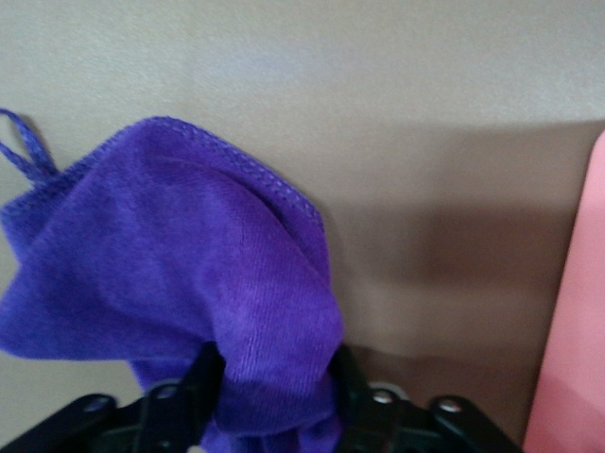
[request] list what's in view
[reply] A purple cloth with a loop, two black gripper fingers, a pink object at the right edge and a beige surface.
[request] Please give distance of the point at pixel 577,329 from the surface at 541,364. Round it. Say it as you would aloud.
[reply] three centimetres
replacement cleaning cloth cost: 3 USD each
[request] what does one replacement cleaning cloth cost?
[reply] 3 USD
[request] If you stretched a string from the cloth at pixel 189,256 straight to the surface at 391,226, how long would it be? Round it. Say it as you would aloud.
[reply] seven centimetres
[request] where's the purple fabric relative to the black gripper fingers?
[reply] The purple fabric is between the two black gripper fingers.
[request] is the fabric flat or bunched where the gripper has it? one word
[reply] Bunched
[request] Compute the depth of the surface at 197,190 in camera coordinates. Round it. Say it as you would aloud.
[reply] twelve centimetres
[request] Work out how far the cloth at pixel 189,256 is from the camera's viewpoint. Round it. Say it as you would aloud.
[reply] twelve centimetres
